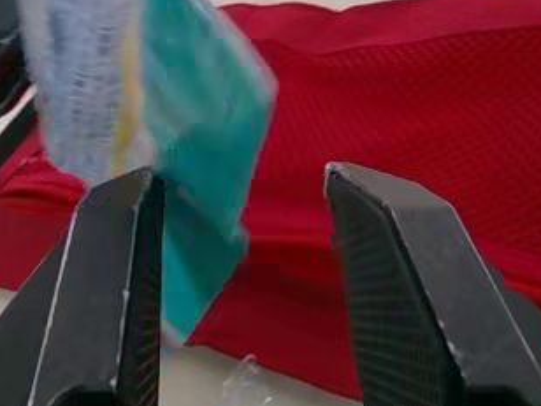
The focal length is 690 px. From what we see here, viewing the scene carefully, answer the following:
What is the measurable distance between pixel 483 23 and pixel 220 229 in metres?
0.20

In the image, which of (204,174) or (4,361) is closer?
(4,361)

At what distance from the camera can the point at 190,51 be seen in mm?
104

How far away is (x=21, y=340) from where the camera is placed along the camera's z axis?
62 mm

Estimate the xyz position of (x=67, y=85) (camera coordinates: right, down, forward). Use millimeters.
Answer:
(-33, -19, 107)

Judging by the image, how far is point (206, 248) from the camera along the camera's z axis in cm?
12.0

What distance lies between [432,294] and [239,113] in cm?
4.9

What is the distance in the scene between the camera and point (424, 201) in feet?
0.27

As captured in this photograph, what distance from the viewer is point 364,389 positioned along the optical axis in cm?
8.9

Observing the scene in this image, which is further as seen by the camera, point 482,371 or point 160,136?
point 160,136

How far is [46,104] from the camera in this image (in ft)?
0.36

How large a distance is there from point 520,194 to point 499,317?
16.7 cm

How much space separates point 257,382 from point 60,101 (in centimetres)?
13.8

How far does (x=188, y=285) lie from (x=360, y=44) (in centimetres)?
20.9

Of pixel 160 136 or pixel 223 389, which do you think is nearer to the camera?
pixel 160 136

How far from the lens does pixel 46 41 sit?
0.344 feet

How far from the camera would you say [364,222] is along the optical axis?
8.5 cm

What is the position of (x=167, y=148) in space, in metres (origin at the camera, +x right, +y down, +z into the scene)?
(-0.017, -0.009, 0.111)

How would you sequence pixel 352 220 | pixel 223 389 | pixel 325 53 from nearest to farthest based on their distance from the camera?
pixel 352 220 < pixel 223 389 < pixel 325 53

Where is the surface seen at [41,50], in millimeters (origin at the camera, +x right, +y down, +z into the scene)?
(-37, -25, 106)

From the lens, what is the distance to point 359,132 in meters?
0.27

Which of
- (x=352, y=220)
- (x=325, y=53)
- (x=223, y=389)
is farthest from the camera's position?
(x=325, y=53)

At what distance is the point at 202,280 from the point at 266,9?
0.801ft
